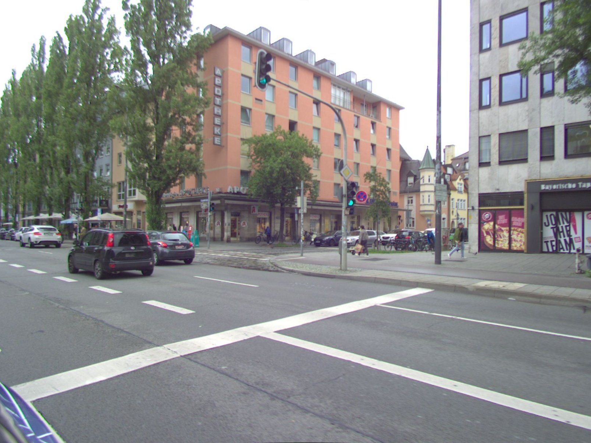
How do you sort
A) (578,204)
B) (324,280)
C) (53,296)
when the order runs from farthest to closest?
1. (578,204)
2. (324,280)
3. (53,296)

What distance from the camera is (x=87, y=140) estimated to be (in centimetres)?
4079

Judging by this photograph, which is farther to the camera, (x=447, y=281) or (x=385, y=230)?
(x=385, y=230)

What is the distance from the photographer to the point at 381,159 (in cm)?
4980

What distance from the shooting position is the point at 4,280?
1090 cm

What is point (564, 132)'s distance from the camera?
61.1ft

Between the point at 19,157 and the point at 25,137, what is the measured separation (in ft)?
45.9

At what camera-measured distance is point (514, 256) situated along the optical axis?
59.1ft

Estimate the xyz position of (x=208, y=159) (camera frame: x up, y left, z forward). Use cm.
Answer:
(574, 828, 3527)

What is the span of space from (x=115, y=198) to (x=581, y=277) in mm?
52531

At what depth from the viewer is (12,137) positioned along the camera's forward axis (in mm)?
60717

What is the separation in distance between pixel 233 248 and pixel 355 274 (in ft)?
56.8

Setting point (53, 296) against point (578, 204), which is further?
point (578, 204)

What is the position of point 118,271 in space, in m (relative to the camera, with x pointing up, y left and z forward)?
(-1.32, 4.78, 10.13)

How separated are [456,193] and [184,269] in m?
61.2

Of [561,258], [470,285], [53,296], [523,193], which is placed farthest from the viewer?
[523,193]

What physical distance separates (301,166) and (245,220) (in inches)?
386

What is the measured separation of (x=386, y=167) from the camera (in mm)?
50622

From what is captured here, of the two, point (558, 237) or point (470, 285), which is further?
point (558, 237)

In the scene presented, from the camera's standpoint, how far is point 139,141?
30.0 meters

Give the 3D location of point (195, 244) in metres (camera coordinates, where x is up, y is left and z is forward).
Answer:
(-0.96, 4.21, 15.62)

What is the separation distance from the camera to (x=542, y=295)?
806 cm

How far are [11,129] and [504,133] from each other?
260 feet
